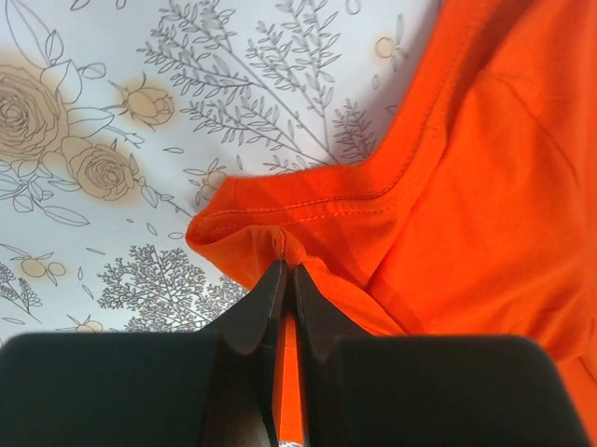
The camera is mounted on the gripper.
The real-world distance between the point at (400,62) and the point at (481,88) is approximately 4 centimetres.
The distance between the lens and the point at (313,202) is 18 centimetres.
The distance separating the point at (338,143) and the point at (468,294) is roughly 13 centimetres.
Between the point at (468,294) and the point at (50,20), the object deeper in the scene is the point at (468,294).
From the lens, the point at (481,88) is about 16 centimetres away.
The depth of the point at (338,143) is 18 centimetres.
